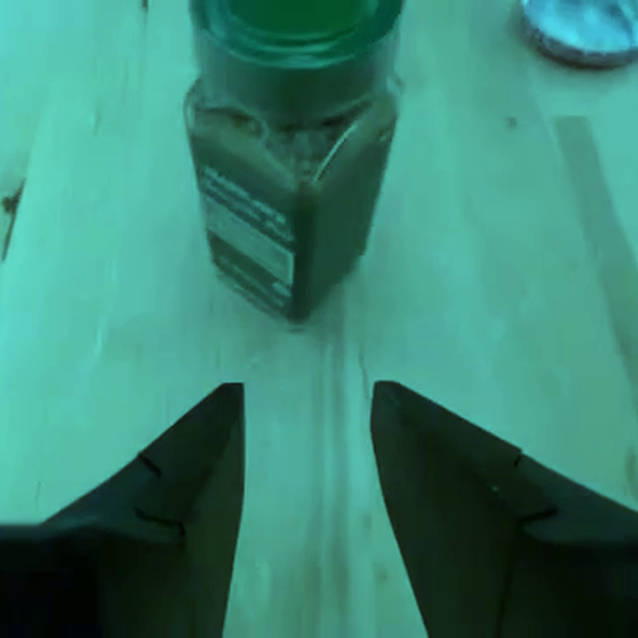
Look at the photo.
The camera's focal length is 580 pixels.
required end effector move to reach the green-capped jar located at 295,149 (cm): left: 0.2 / up: 4.6 / forward: 3.7
